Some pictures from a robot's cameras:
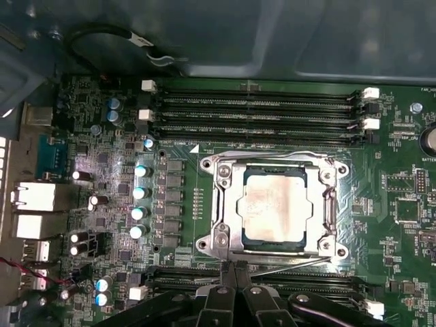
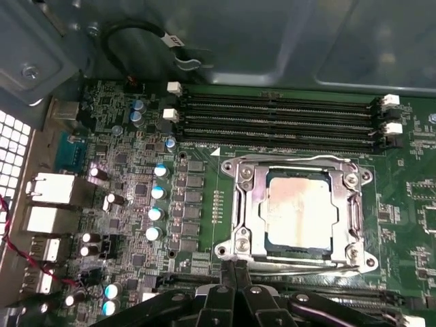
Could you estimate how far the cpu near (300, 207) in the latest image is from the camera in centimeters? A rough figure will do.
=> 17 cm.
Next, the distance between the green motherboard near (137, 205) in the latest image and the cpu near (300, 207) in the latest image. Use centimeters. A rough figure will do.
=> About 11 cm apart.
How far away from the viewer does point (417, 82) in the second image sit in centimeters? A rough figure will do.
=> It's roughly 19 cm from the lens.
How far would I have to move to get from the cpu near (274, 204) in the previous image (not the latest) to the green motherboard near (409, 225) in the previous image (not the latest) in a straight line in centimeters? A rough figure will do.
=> 10 cm
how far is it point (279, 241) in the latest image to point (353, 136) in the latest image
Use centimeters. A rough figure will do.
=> Around 9 cm, point to point.
